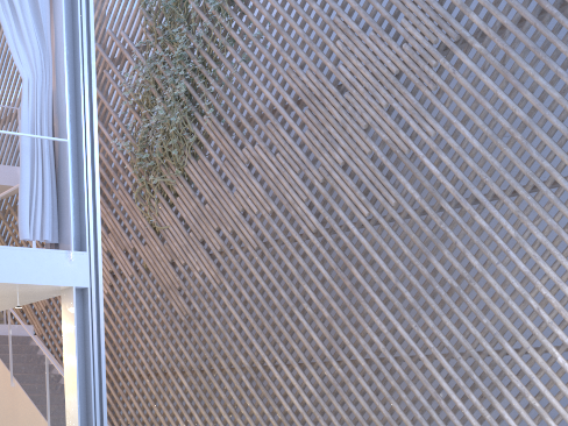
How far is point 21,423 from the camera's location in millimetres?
7563

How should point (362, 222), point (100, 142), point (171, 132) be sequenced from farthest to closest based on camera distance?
point (100, 142) → point (171, 132) → point (362, 222)

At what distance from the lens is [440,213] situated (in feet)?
23.2

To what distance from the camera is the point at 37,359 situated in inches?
324

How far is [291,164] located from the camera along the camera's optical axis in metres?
6.35

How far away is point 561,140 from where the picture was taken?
5.07 meters

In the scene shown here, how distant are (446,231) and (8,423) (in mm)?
4149

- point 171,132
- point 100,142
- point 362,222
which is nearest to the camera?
point 362,222

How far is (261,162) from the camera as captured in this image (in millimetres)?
6566

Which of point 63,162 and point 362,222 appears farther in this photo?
point 362,222

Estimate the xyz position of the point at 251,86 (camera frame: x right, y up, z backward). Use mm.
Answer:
(-218, 739, -6809)

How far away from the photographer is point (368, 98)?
595 centimetres

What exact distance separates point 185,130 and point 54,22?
219 cm

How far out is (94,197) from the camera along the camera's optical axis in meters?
4.90

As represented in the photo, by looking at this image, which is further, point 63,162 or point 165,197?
point 165,197

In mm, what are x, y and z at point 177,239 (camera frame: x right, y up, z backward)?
(-751, -180, -7142)

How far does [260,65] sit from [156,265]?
1.57m

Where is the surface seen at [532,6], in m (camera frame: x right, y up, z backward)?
(1.46, 1.12, -6.70)

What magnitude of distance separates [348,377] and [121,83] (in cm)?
328

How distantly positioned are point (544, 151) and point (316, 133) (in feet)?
4.57

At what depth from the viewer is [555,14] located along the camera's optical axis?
514 centimetres

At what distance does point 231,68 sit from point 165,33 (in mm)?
728

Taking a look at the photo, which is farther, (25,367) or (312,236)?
(25,367)
